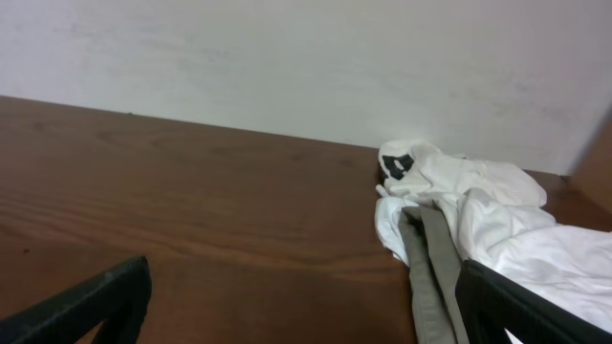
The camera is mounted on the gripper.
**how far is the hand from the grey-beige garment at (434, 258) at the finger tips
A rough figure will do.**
24 centimeters

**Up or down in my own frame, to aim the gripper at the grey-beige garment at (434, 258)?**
down

